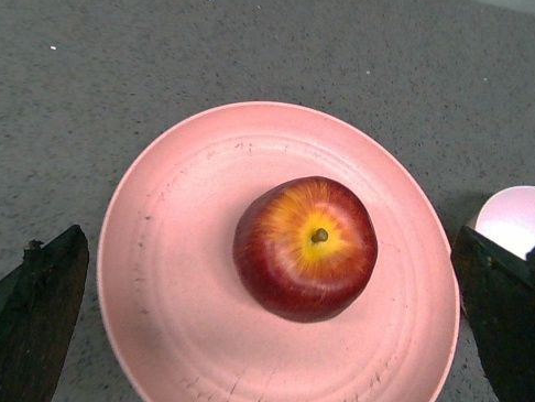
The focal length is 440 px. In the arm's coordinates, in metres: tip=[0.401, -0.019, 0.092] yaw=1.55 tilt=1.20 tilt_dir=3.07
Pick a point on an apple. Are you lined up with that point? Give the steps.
Apple: pixel (305, 240)
Going straight down, the gripper lands at: (189, 394)
Gap right in the image ≈ 0.049 m
Gap up in the image ≈ 0.060 m
Image right, in the arm's axes = (cos(yaw), sin(yaw)) = (cos(1.55), sin(1.55)) = (0.021, 1.000)
Image up, in the arm's axes = (-sin(yaw), cos(yaw)) = (-1.000, 0.021)
Move = gap right * image right + gap up * image up = 0.049 * (0.021, 1.000) + 0.060 * (-1.000, 0.021) = (-0.059, 0.050) m
Goal = tip + move = (0.401, -0.019) + (-0.059, 0.050) = (0.342, 0.031) m
Length of the move = sqrt((-0.059)^2 + 0.050^2) = 0.077 m
Lined up (within 0.02 m)? 0.077 >= 0.02, so no
